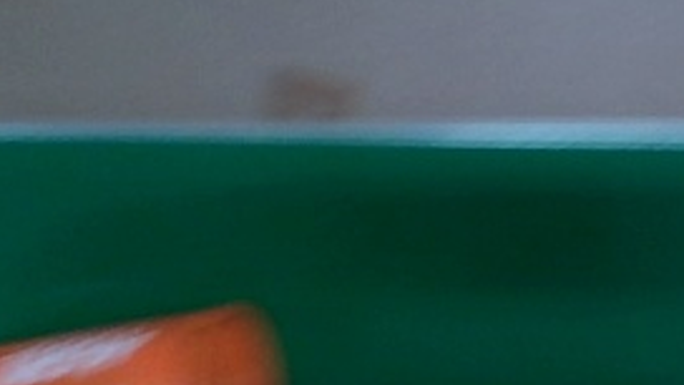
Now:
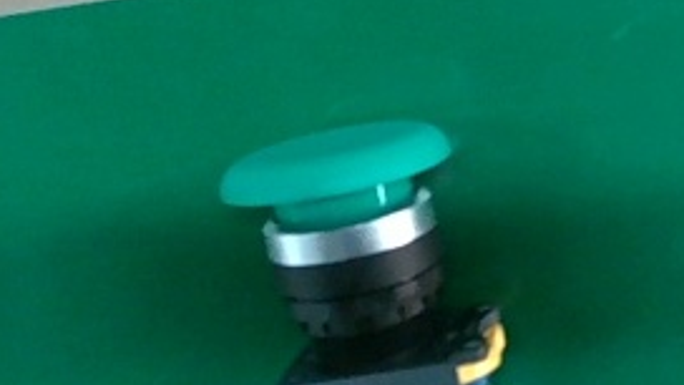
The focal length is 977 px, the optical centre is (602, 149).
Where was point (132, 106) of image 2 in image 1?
out of view
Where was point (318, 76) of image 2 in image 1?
out of view
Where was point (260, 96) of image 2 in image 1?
out of view
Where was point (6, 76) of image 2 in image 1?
out of view
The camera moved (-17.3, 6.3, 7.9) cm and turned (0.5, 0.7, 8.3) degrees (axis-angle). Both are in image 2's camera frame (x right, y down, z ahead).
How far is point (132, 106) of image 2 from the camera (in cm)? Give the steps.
Match in image 1: out of view, so can't triangulate
Estimated depth ≈ 17.8 cm
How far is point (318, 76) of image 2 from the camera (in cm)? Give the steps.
Match in image 1: out of view, so can't triangulate
Estimated depth ≈ 17.7 cm
